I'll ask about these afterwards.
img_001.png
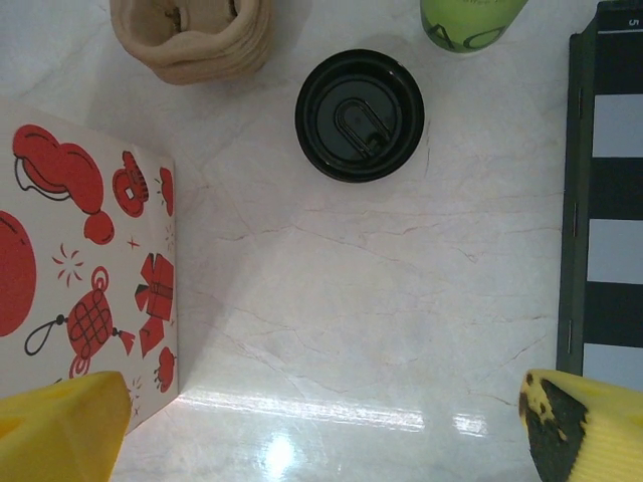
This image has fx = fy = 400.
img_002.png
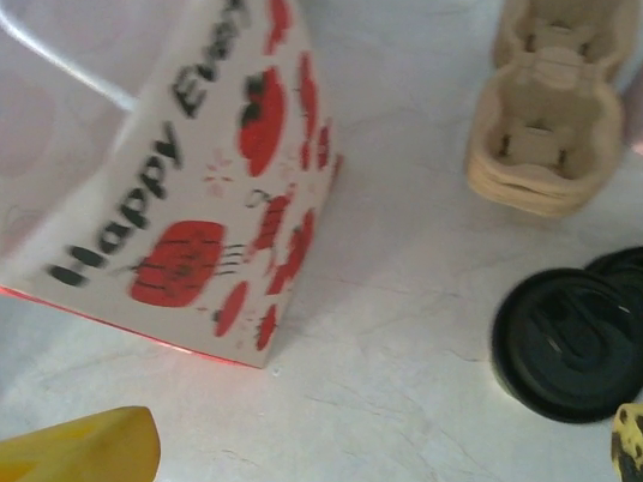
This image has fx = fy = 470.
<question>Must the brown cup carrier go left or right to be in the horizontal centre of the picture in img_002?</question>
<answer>left</answer>
